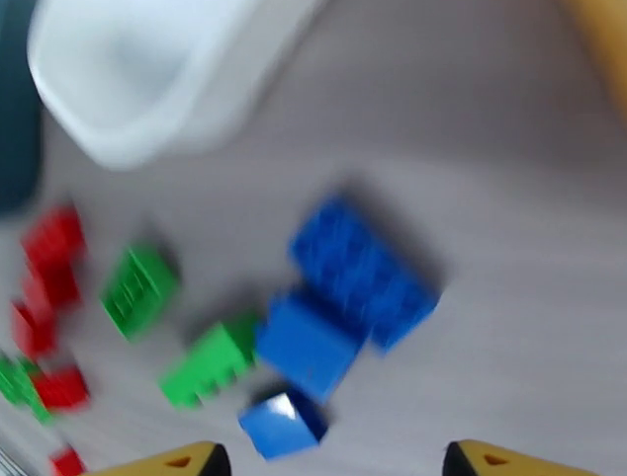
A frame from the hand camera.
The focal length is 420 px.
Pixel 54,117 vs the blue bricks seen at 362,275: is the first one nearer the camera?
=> No
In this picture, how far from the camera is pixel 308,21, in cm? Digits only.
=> 18.8
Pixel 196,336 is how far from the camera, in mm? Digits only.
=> 231
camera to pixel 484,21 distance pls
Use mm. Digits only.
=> 158
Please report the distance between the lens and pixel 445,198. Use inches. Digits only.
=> 6.8
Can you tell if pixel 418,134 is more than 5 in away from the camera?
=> Yes
